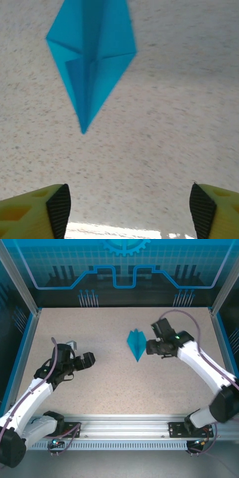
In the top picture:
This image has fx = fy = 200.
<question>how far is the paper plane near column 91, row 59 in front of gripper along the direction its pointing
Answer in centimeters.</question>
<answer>21.1cm</answer>
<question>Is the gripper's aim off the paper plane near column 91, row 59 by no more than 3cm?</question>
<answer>no</answer>
